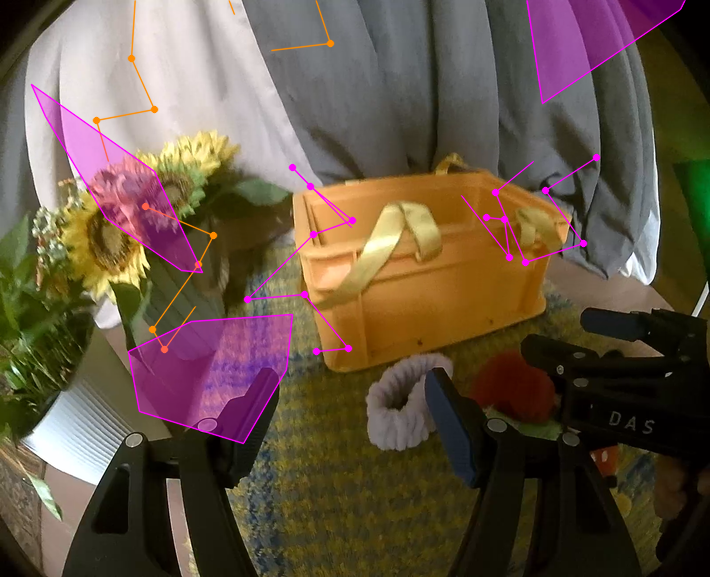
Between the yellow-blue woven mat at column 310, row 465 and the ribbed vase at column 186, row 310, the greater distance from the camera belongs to the ribbed vase.
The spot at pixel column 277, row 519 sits 6 inches from the camera.
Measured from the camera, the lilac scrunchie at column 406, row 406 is 7 inches away.
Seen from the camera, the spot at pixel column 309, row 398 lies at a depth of 10 inches.
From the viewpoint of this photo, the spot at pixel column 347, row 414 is 9 inches away.
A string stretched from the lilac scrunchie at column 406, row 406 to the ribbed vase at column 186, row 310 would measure 10 inches.
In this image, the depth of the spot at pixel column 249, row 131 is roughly 12 inches.
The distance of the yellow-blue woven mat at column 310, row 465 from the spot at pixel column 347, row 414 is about 2 inches.
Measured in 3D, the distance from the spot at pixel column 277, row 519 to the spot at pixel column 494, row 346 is 11 inches.
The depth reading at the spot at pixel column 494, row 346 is 11 inches.
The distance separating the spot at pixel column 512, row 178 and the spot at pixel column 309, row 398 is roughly 21 inches.
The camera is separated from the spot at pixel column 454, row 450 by 3 inches.
